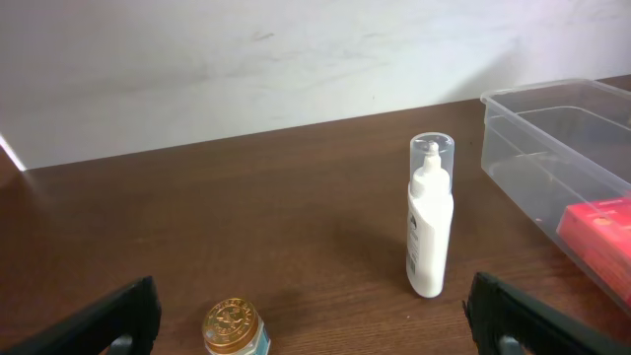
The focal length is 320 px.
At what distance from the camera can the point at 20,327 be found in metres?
0.309

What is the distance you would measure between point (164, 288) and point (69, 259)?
0.154m

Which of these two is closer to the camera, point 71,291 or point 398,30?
point 71,291

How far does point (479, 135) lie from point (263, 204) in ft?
1.151

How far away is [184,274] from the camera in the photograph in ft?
1.110

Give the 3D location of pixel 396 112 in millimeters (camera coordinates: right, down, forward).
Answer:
(156, -127, 620)

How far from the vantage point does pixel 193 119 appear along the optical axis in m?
0.608

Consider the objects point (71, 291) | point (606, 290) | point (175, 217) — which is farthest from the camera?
point (175, 217)

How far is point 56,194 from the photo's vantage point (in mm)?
528

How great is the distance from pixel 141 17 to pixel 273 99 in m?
0.248

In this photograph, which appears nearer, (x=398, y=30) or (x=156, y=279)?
(x=156, y=279)

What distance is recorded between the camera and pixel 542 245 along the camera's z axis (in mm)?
308

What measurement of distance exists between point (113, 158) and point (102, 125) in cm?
6.4

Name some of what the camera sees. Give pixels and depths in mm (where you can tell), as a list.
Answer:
- container (552, 127)
- jar (234, 327): 219 mm
- bottle (430, 223): 225 mm

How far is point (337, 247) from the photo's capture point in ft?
1.126

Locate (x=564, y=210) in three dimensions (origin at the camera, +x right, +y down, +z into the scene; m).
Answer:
(0.223, 0.029, 0.284)

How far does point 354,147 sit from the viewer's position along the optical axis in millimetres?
527

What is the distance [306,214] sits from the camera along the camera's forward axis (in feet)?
1.299
